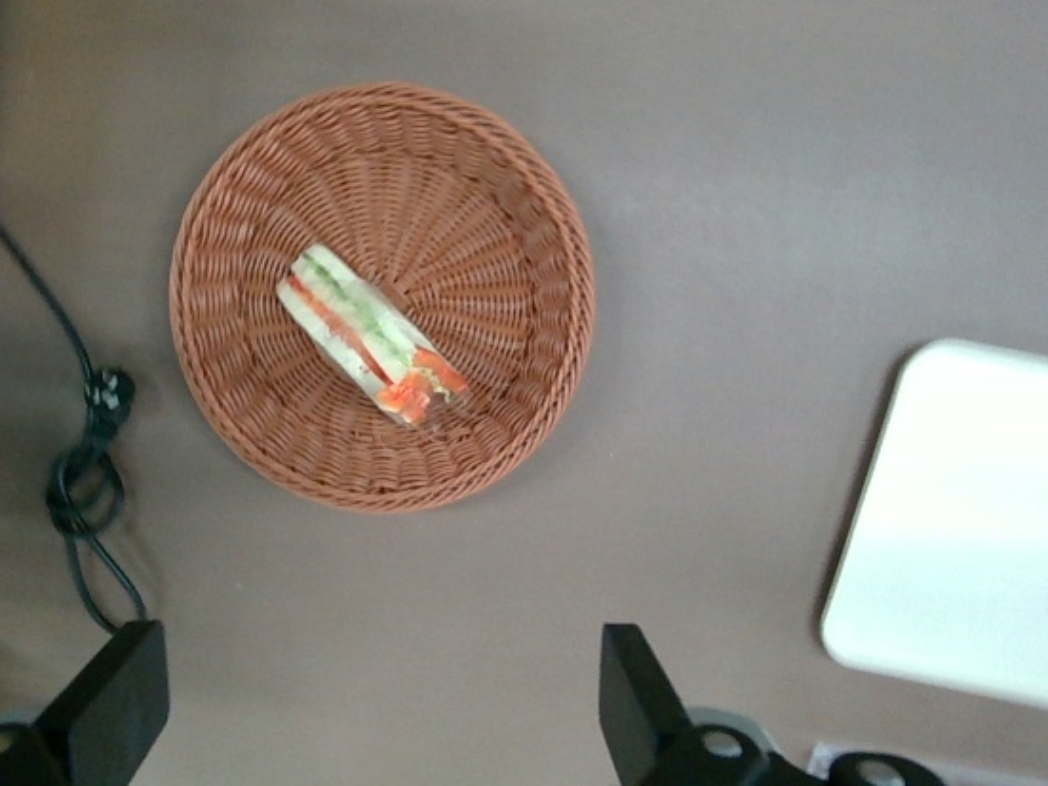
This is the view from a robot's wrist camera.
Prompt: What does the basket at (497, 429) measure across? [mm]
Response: 292 millimeters

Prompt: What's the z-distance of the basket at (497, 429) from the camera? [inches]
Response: 21.4 inches

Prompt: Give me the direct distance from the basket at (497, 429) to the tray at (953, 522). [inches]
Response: 14.5 inches

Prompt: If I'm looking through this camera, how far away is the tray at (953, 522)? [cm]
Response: 57.2 centimeters

